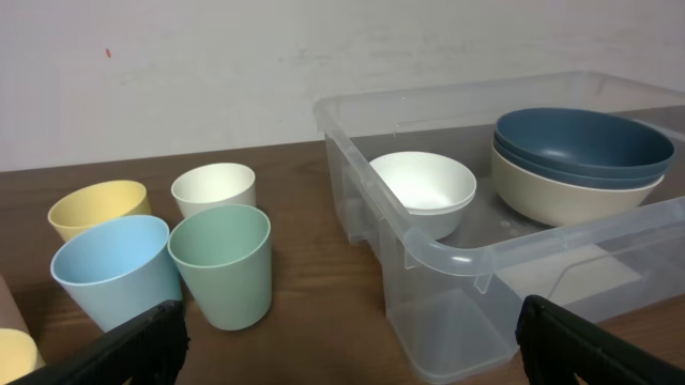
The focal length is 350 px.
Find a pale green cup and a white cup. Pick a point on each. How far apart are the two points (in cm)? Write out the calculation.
Pale green cup: at (219, 242), depth: about 30.9 cm
White cup: at (217, 185), depth: about 36.6 cm
Offset in the image plane: about 5.7 cm
Depth offset = 36.6 - 30.9 = 5.7 cm
Distance = sqrt(offset in the image plane^2 + depth offset^2) = sqrt(5.7^2 + 5.7^2) = 8.1 cm
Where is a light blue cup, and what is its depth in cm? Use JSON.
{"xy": [112, 267], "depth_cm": 28.7}
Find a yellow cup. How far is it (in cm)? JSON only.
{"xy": [110, 199], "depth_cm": 33.7}
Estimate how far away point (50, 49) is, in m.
0.48
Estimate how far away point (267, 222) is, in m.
0.27
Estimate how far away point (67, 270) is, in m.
0.25
